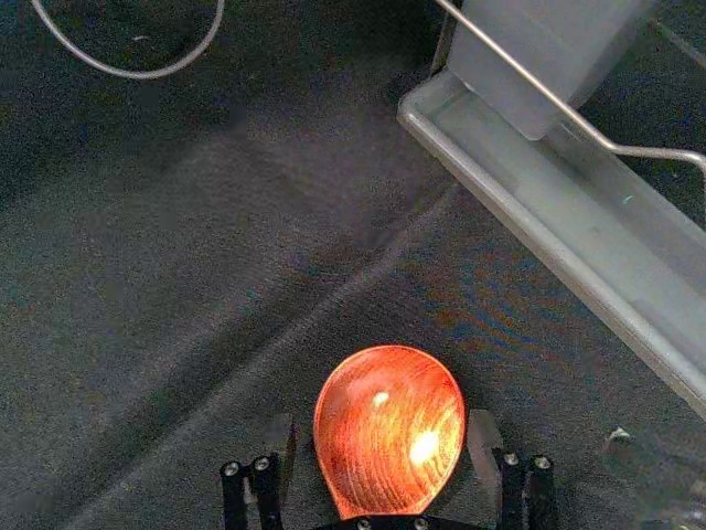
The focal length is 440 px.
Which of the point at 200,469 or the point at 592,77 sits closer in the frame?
the point at 592,77

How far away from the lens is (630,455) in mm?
203

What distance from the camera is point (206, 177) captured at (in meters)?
0.238

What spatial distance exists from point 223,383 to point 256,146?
12.9 cm

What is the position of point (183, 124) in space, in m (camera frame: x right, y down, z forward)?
(-0.096, -0.081, 0.246)

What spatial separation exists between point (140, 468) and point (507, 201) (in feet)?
0.708

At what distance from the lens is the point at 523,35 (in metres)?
0.168

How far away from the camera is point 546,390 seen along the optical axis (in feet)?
0.690

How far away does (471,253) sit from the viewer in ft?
0.743

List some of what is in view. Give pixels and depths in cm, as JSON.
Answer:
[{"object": "spoon bowl", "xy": [388, 432], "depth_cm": 18.1}]

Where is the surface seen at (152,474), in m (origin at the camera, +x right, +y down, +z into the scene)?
(-0.090, 0.094, 0.195)

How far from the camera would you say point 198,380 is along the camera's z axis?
208 mm

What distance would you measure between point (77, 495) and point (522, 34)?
0.886 ft

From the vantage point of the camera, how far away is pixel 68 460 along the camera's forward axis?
196 millimetres

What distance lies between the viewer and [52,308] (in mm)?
217

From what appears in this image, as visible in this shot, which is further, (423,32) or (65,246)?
(423,32)

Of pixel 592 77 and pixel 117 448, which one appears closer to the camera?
pixel 592 77

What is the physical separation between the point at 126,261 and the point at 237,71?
128 millimetres
